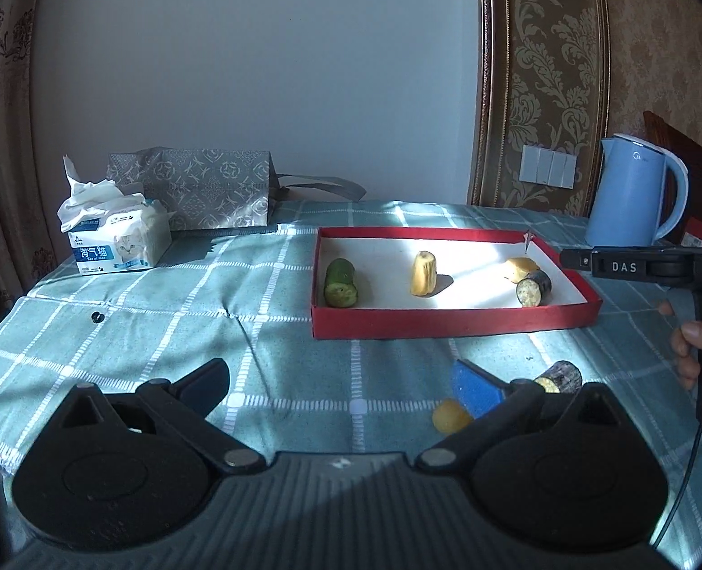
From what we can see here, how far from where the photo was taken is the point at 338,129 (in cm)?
71.6

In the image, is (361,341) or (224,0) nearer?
(361,341)

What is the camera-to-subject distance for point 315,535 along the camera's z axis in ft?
0.137

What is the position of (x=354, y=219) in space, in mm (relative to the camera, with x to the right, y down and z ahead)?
(5, -111, 557)

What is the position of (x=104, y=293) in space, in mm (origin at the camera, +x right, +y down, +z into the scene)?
(-301, 11, 331)

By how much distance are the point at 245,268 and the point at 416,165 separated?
0.534 meters

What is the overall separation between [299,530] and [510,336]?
12.01 inches

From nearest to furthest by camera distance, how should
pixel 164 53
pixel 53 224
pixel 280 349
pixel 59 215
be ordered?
pixel 280 349
pixel 59 215
pixel 164 53
pixel 53 224

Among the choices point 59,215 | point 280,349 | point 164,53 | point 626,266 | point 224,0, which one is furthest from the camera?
point 164,53

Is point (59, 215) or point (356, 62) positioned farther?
point (356, 62)

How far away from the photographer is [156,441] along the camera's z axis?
59 mm

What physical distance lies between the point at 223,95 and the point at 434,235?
1.950ft

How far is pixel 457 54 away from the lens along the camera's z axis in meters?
0.623

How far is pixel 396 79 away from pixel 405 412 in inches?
27.86

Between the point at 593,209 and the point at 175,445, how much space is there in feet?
2.351

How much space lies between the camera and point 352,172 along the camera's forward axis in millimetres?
767

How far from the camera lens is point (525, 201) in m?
0.734

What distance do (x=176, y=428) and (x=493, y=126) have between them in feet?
2.531

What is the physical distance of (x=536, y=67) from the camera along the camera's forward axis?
568 mm

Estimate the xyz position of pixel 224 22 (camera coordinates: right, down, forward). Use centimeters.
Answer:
(-29.0, -61.3, 56.4)

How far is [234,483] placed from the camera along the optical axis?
0.172 ft

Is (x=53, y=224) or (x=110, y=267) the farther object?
(x=53, y=224)

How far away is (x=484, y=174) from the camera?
689mm
